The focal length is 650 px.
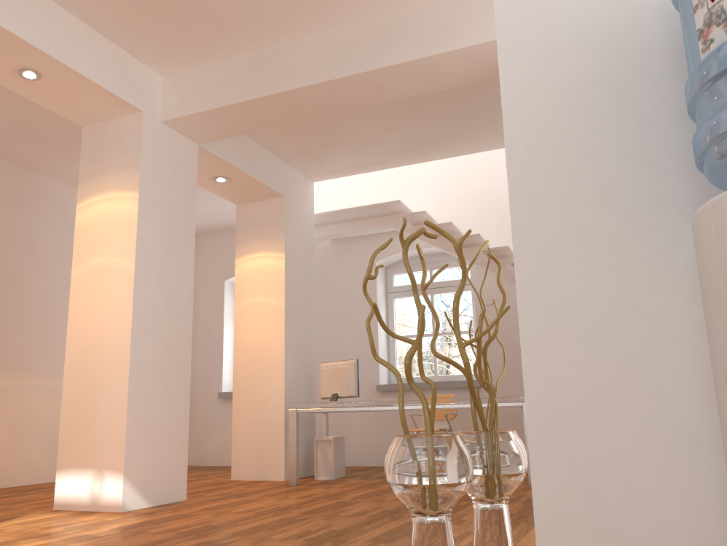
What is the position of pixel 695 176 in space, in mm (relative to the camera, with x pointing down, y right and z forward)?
(-197, 680, 1320)

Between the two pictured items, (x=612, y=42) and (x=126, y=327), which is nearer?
(x=612, y=42)

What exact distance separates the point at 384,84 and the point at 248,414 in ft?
12.3

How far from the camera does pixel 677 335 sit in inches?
50.3

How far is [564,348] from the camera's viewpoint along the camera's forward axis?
1.36m

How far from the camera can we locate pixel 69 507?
463 centimetres

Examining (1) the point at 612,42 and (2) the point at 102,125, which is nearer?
(1) the point at 612,42

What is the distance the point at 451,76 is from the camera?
4.69m

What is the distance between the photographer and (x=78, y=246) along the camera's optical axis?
16.7 feet

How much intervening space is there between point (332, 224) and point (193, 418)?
3557mm

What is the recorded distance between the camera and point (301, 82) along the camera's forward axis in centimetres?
480

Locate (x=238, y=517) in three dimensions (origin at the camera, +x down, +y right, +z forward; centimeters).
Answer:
(154, -79, 407)

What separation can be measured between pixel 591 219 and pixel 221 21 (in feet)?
13.0

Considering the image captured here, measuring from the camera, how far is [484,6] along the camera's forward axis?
4329 millimetres

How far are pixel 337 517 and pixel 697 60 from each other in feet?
11.5

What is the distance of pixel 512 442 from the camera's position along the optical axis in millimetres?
1604

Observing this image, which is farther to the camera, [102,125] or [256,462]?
[256,462]

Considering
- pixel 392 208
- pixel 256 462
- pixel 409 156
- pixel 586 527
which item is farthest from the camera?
pixel 392 208

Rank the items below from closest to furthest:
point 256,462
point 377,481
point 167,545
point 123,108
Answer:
1. point 167,545
2. point 123,108
3. point 377,481
4. point 256,462

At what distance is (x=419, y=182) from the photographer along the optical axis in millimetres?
8617

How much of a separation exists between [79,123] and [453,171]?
4726 mm

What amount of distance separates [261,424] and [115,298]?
2.43 m

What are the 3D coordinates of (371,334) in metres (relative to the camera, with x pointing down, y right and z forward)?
(0.15, 0.02, 1.59)
